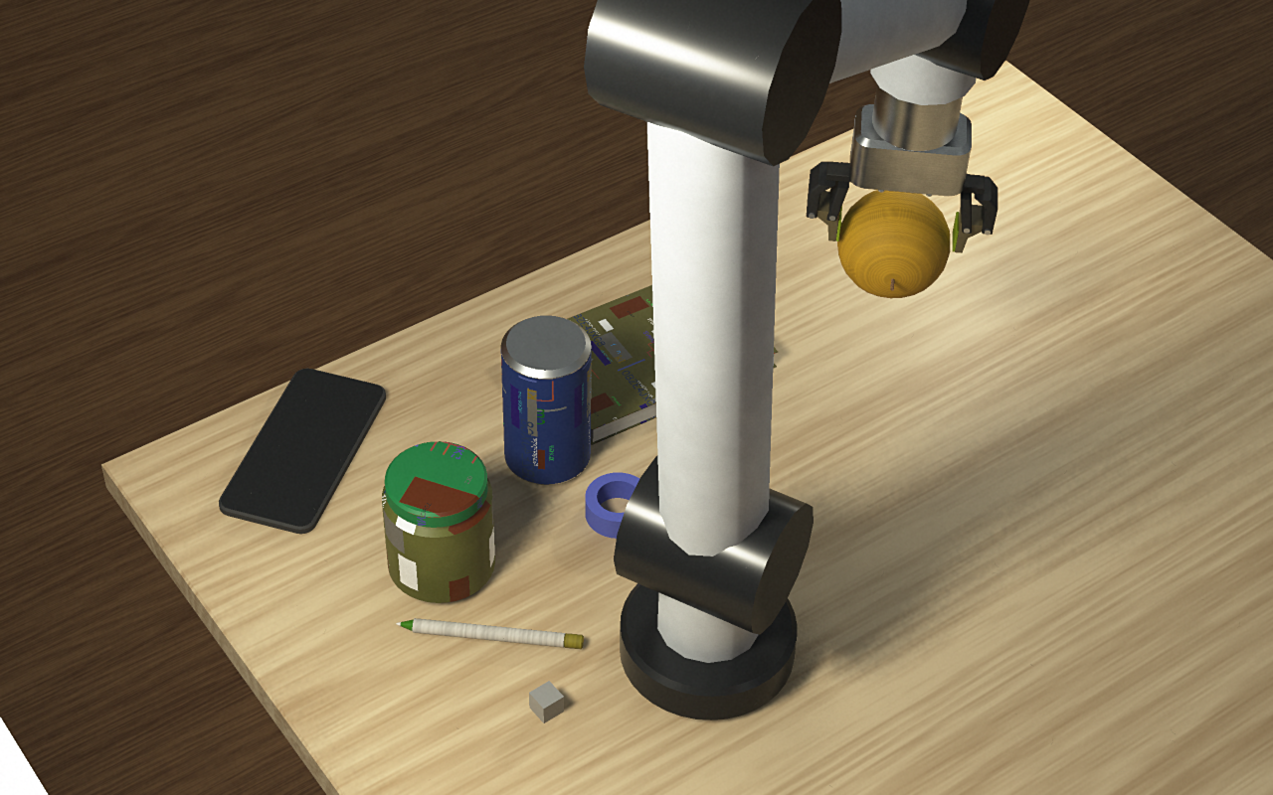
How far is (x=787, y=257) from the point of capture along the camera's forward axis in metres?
1.864

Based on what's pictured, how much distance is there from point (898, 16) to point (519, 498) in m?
0.539

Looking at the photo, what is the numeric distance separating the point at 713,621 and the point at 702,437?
0.192 metres

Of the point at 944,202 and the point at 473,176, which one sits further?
the point at 473,176

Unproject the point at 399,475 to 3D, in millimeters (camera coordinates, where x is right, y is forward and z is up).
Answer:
(-166, 1547, -55)

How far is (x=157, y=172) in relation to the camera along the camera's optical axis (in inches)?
119.09

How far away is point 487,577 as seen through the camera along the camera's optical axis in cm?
159.8

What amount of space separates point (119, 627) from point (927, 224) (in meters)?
1.234

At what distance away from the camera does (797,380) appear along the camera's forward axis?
5.776 ft

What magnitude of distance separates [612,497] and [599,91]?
0.571 metres

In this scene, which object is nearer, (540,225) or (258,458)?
(258,458)

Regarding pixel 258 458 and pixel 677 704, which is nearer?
pixel 677 704

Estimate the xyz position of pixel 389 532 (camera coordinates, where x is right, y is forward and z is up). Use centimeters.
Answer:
(-17.4, 155.8, -9.5)

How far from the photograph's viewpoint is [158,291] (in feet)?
9.370

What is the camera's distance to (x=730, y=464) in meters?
1.360

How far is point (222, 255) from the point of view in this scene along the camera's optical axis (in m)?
2.907

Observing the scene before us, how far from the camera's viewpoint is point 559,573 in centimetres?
161.4
